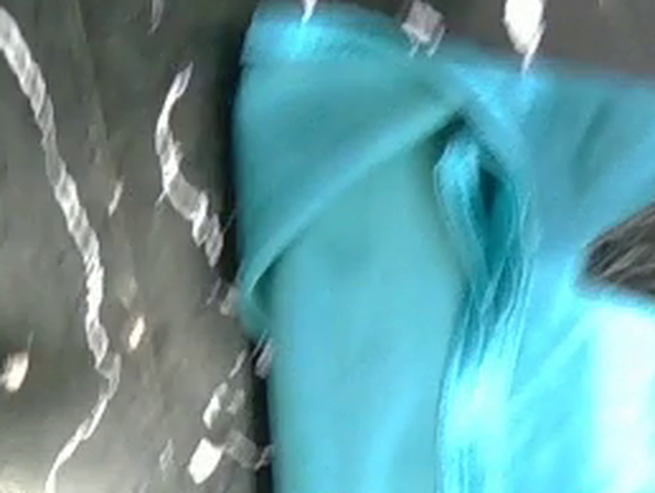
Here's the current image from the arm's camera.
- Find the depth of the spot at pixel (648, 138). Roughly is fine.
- 30 centimeters.
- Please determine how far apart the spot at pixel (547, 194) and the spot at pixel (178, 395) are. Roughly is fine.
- 12 centimeters.
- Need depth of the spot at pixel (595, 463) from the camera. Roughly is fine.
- 30 centimeters.
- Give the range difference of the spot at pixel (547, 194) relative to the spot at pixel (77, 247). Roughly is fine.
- 6 centimeters.
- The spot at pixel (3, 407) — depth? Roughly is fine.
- 22 centimeters.
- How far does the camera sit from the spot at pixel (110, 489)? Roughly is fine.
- 23 centimeters.
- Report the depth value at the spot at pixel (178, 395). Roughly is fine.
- 24 centimeters.
